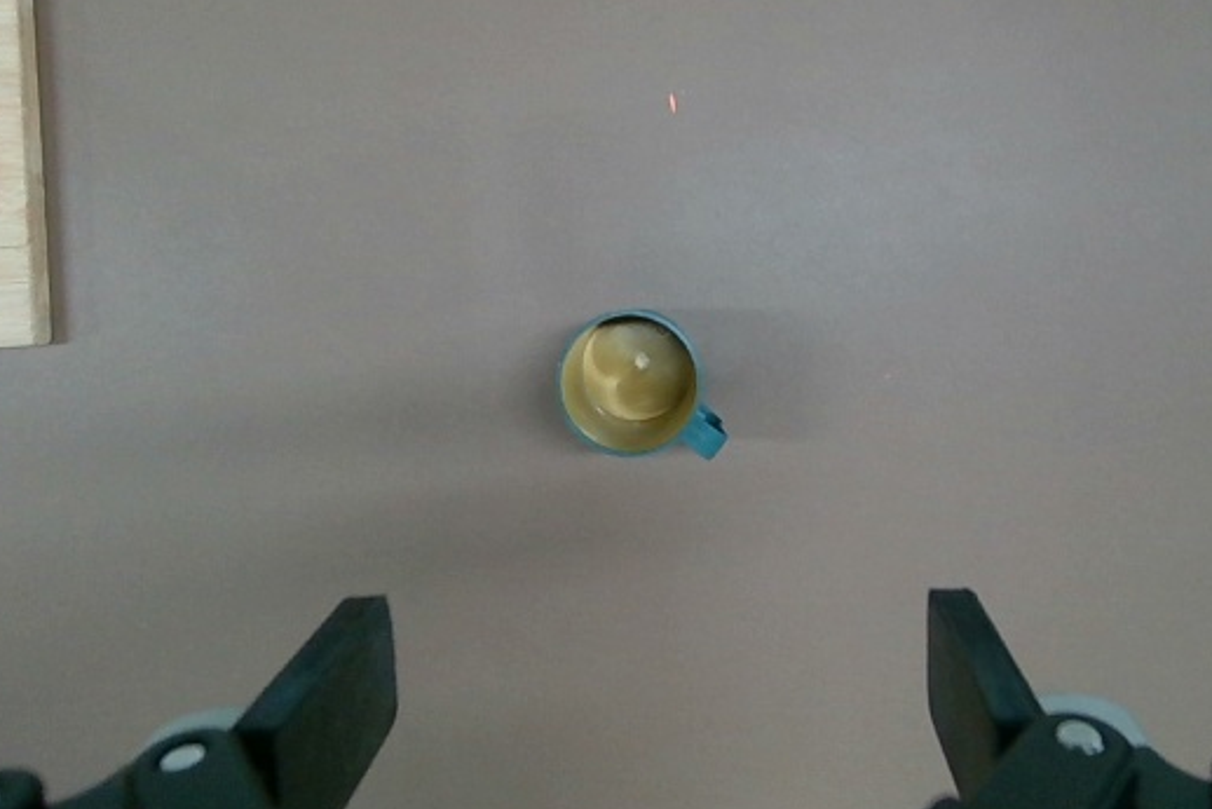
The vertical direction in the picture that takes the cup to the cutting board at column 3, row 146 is up.
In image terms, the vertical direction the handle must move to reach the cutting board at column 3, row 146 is up.
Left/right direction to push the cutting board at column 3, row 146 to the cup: right.
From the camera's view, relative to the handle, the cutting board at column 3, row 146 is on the left.
